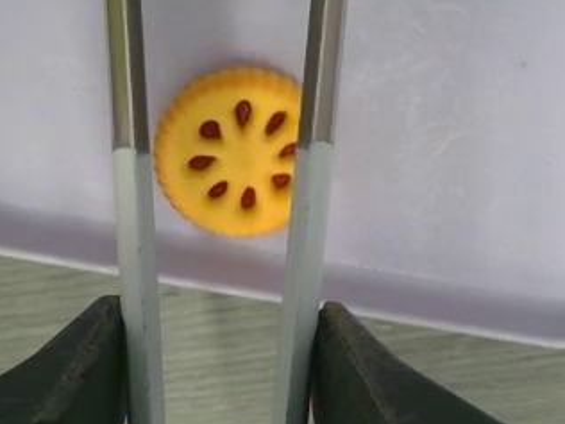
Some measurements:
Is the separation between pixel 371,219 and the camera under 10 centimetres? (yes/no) no
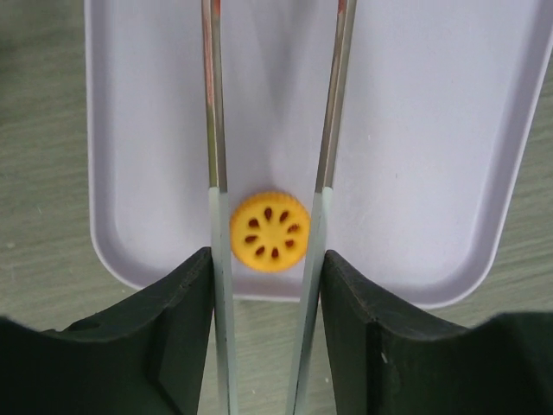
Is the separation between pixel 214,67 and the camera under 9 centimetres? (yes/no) no
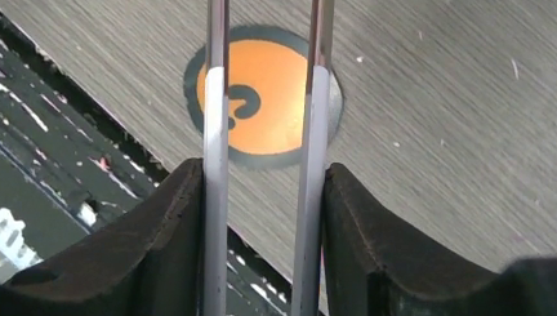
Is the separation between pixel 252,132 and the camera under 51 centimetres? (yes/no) yes
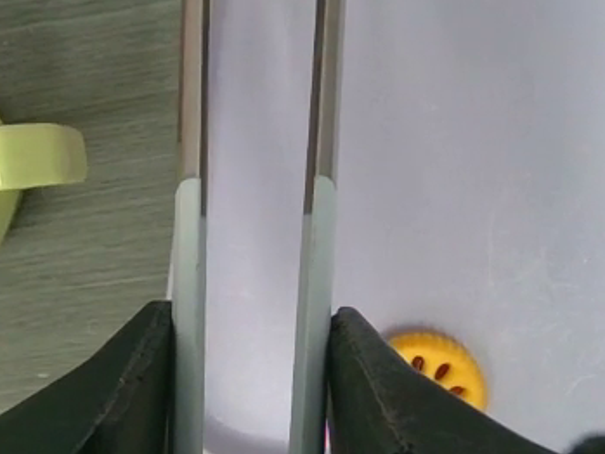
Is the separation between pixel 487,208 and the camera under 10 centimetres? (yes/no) no
